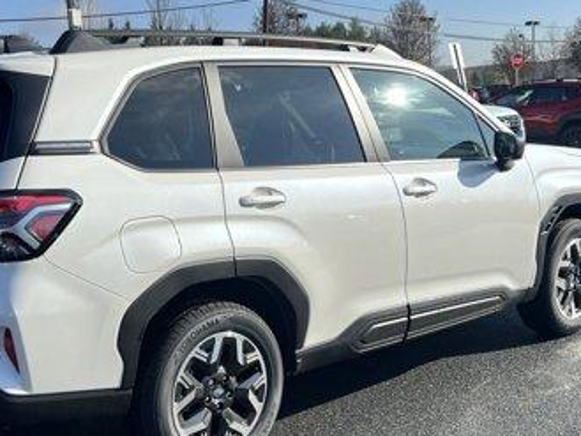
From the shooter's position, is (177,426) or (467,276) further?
(467,276)

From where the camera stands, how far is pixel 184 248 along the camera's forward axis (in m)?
3.28

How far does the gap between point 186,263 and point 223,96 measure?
836mm

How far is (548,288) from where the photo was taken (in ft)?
17.1

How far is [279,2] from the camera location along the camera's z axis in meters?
39.4

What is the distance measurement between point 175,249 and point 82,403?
0.69 m

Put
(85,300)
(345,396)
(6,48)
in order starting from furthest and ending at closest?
(345,396) > (6,48) > (85,300)

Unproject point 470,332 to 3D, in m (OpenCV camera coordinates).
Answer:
(1.20, 0.77, 5.64)

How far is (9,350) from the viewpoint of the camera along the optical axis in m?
2.94

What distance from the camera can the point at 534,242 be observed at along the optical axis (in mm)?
4972

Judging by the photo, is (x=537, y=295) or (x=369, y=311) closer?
(x=369, y=311)

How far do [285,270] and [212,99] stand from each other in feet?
2.66

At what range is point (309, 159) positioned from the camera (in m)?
3.89

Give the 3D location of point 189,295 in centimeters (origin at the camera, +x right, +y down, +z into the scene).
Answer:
(-42, 32, 343)

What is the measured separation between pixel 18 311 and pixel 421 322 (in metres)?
2.17

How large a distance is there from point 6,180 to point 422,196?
212 cm

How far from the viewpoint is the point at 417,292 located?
4275 mm

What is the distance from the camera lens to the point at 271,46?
4132 millimetres

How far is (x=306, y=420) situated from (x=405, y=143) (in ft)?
4.93

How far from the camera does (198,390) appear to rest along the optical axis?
345 centimetres

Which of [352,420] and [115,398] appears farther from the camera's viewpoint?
[352,420]

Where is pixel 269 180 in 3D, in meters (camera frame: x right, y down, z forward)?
(-0.09, -0.16, 3.64)

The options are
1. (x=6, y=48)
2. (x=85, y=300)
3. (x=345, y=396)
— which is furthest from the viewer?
(x=345, y=396)
